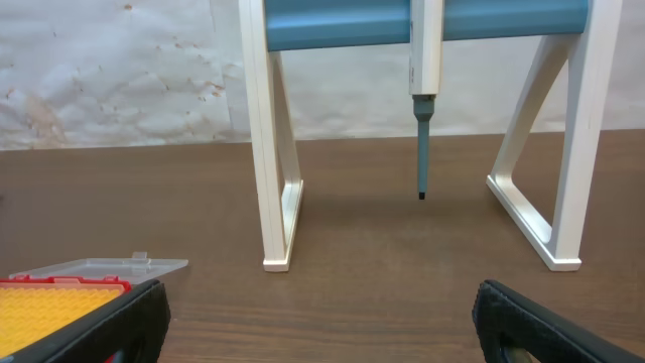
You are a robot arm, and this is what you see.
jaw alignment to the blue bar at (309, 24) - 1.4 centimetres left, 6.0 centimetres up
